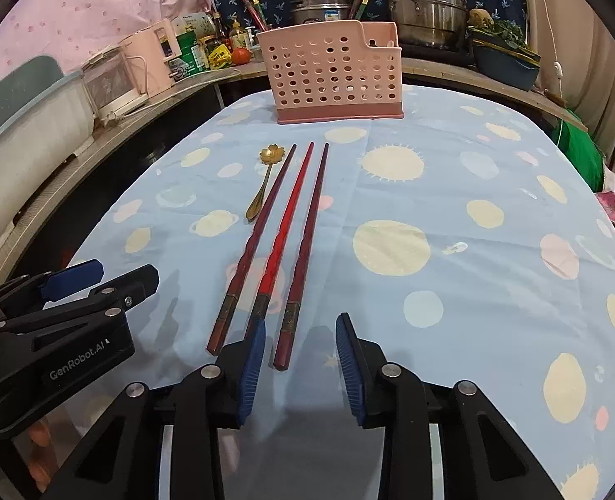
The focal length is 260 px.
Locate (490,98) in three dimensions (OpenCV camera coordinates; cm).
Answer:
(47.1, -39.5, 44.7)

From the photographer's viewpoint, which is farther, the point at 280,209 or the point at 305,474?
the point at 280,209

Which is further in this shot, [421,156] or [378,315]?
[421,156]

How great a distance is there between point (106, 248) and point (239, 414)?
0.268 meters

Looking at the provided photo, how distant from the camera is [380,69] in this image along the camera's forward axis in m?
0.266

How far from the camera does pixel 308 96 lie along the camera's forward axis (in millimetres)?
311

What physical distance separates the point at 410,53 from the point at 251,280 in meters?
0.839

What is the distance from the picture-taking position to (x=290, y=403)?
0.113 meters

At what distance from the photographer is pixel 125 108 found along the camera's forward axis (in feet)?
1.493

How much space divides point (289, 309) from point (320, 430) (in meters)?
0.072

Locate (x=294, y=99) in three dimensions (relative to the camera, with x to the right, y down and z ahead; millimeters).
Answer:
(-18, -214, 322)

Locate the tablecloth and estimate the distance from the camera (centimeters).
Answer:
(445,313), 13.1 centimeters

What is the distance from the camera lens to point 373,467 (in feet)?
0.278

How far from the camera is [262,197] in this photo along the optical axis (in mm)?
228

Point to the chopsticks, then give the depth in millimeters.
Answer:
(304, 252), 177 millimeters

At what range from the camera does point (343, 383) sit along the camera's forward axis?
0.117 meters

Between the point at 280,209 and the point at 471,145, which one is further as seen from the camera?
the point at 471,145

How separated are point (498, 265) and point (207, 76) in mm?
751

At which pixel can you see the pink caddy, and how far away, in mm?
(333,74), 280 mm

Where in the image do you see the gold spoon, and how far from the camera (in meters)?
(263, 180), 0.248 meters

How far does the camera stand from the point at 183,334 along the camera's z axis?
14.7cm
